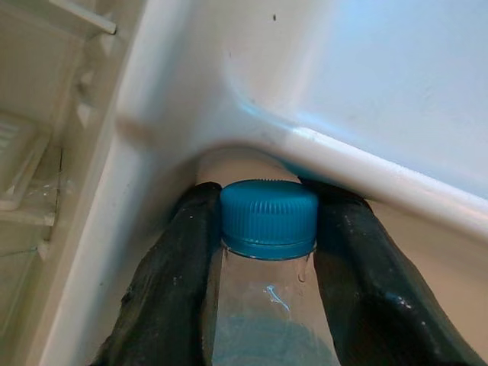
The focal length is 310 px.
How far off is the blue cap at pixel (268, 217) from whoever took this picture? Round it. Looks like 3 in.
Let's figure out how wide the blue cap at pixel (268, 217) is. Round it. I'd say 1 in.
